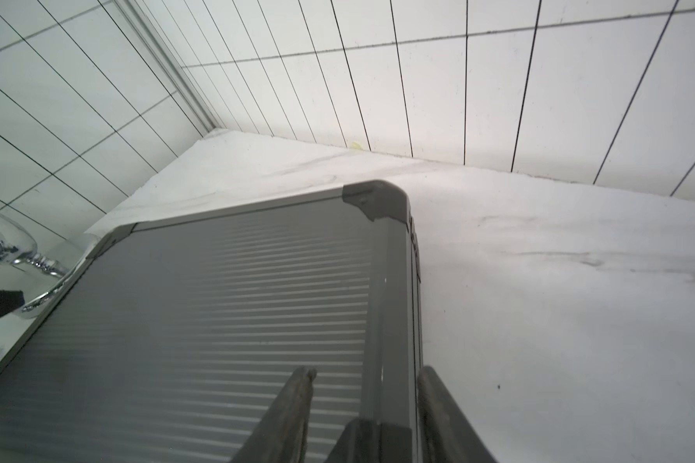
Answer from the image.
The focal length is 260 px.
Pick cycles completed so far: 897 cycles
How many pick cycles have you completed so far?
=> 897 cycles
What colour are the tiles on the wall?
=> White with dark lines
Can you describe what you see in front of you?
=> I see a large grey object with a ridged surface and rounded corners, resting on a pale marbled surface. Tiled walls meet in a corner behind it, and something shiny and metallic is at the left edge. The dark tips of my gripper show at the bottom.
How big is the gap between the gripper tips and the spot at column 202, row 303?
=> Approximately 16.1 centimeters.
